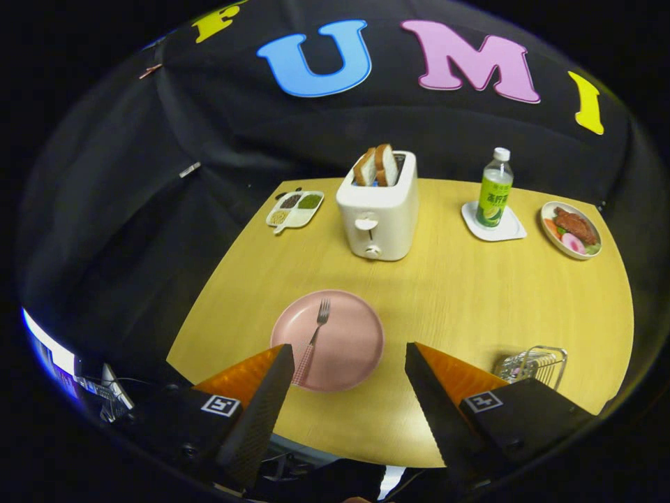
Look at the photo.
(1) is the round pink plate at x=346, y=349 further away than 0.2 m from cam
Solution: Yes
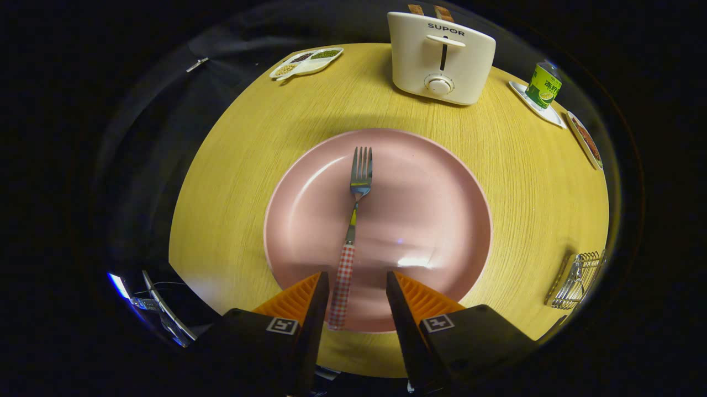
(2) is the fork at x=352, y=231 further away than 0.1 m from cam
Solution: Yes
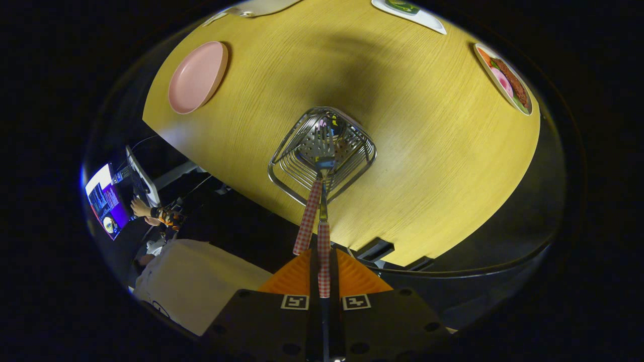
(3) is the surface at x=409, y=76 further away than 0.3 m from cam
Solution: No
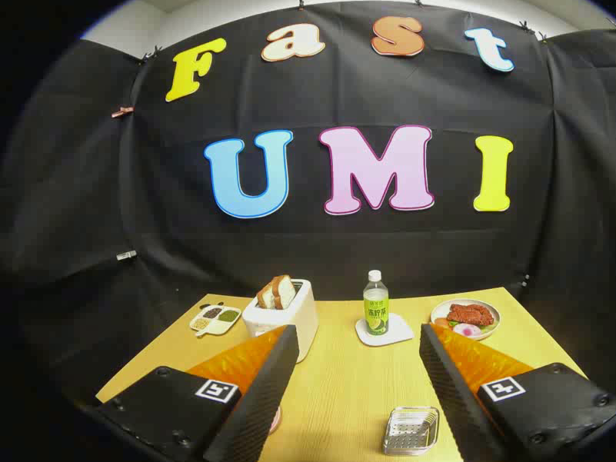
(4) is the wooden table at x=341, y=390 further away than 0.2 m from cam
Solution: Yes
